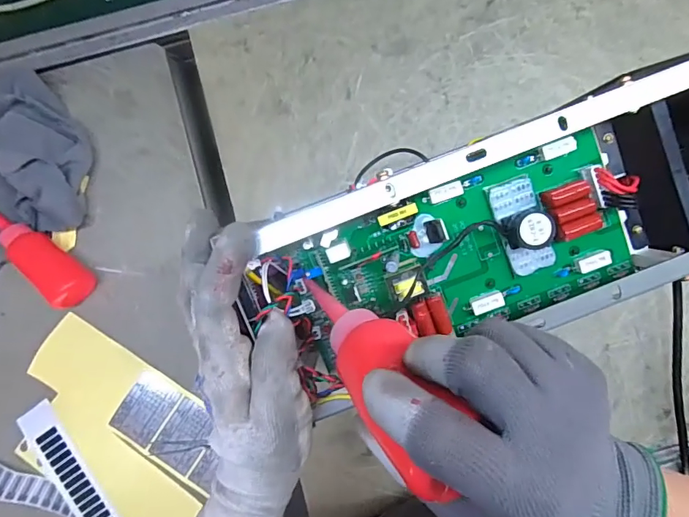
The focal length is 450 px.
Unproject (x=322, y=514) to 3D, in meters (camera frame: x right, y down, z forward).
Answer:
(-0.023, 0.290, 0.512)

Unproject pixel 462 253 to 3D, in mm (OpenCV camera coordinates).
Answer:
(83, -4, 306)

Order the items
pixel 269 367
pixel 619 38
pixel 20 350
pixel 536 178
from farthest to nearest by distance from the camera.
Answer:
pixel 20 350 > pixel 619 38 > pixel 536 178 > pixel 269 367

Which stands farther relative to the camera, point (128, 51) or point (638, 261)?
point (128, 51)

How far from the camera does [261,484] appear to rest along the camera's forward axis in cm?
25.2

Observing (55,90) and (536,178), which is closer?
(536,178)

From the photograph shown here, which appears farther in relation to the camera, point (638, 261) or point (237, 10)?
point (237, 10)

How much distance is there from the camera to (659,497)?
0.19m

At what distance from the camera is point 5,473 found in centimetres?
53.3

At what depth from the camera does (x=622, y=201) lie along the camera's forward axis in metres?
0.27

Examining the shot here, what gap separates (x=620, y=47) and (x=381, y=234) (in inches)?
16.69

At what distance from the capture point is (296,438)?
24.9 cm

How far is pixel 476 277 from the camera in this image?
308 millimetres

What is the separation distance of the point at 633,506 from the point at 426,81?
466mm

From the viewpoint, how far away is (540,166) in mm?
293

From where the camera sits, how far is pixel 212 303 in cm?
24.3

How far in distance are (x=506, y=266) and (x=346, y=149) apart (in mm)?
280

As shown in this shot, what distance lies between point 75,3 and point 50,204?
0.855ft

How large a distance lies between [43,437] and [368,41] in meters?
0.59

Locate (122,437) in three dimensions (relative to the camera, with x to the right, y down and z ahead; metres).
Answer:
(-0.246, 0.200, 0.527)

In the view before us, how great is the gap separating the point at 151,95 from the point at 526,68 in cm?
44.7

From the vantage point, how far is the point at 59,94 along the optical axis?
562mm

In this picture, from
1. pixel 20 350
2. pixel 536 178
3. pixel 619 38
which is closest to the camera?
pixel 536 178
